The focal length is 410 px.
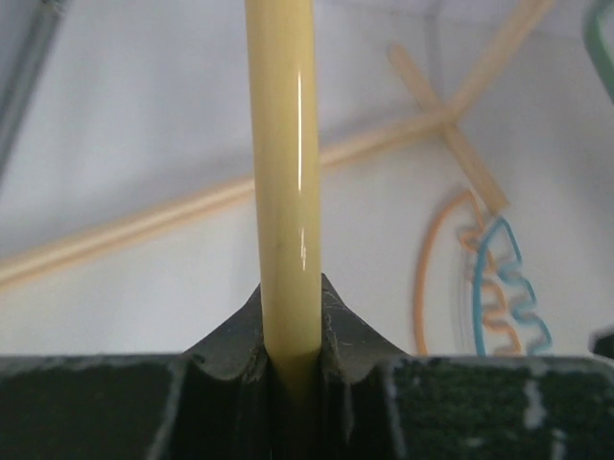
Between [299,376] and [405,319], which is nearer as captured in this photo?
[299,376]

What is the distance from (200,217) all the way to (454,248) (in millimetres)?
300

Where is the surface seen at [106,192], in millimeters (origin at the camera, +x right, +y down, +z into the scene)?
(-227, -43, 462)

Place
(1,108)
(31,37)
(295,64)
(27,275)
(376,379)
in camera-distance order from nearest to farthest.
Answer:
(376,379)
(295,64)
(27,275)
(1,108)
(31,37)

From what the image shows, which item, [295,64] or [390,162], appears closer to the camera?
[295,64]

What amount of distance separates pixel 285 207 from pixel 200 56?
54.7 cm

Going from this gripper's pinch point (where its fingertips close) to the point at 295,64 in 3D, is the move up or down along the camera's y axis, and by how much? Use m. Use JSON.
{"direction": "up", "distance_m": 0.048}

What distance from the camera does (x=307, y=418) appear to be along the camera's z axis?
0.283ft

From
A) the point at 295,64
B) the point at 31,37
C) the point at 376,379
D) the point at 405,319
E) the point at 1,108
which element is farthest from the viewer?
the point at 31,37

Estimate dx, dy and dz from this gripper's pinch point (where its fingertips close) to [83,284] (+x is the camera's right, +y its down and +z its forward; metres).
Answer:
(-0.226, 0.037, 0.268)

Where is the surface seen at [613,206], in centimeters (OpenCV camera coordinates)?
(41.4, -3.2, 55.8)

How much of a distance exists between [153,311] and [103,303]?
5.1cm

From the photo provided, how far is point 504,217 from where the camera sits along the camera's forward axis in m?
0.53

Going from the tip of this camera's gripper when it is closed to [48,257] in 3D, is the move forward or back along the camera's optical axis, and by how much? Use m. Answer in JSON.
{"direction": "forward", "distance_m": 0.233}

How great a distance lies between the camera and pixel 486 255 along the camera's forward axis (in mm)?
492

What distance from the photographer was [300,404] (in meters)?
0.09

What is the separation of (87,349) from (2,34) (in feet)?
1.43

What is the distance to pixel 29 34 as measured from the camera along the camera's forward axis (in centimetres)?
56.9

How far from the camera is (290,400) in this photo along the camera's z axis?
0.277 feet

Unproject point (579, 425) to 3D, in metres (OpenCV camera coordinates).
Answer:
(0.021, 0.015, 0.032)

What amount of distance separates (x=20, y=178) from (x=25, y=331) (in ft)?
0.57

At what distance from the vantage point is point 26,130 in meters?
0.48

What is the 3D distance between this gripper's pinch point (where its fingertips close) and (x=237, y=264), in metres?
0.31

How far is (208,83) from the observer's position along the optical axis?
0.54m

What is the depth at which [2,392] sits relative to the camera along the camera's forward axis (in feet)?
0.11

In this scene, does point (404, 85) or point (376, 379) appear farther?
point (404, 85)

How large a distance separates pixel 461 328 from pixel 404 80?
0.35 metres
